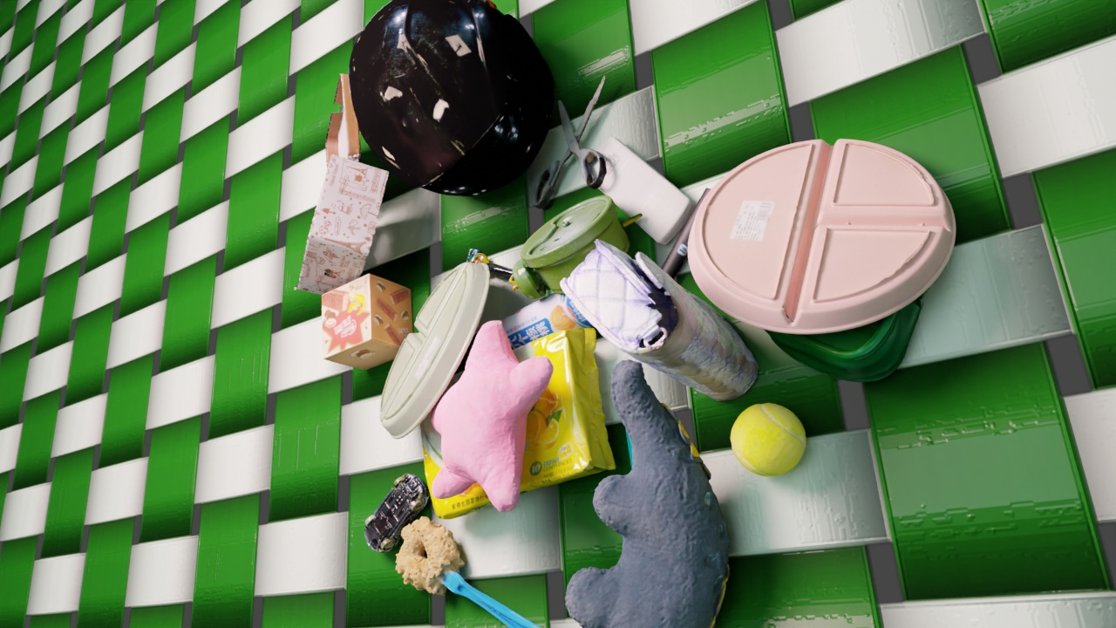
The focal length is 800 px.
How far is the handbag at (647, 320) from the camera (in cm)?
73.5
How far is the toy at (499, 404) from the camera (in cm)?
82.8
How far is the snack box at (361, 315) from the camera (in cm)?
106.2
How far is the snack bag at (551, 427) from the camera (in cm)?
88.4
